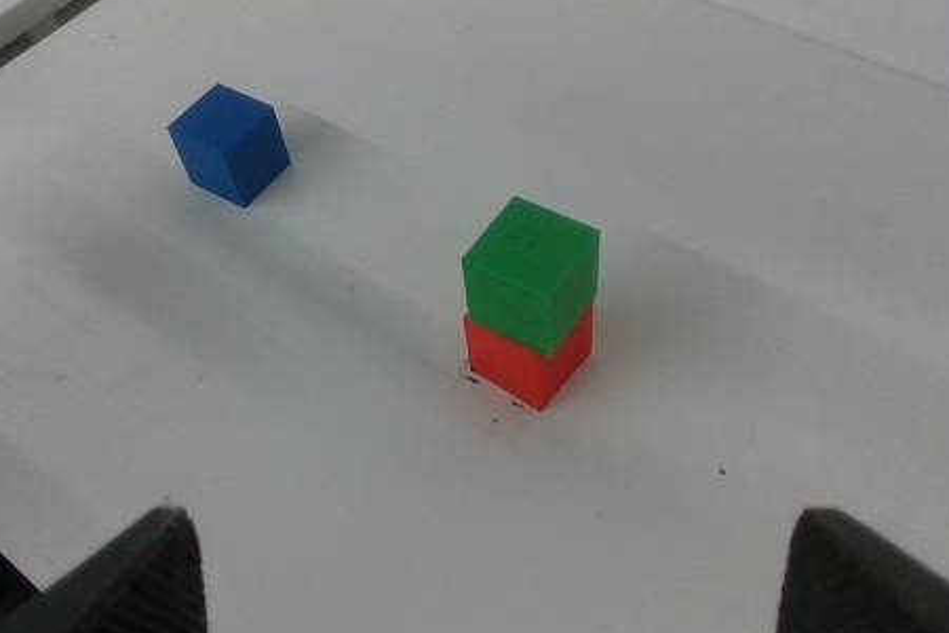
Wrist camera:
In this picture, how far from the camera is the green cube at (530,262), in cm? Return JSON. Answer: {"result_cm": 45.3}
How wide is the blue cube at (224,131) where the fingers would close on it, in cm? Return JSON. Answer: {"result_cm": 6.7}
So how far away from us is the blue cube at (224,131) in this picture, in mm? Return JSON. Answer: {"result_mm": 601}
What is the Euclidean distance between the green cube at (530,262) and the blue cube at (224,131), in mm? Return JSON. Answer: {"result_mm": 250}
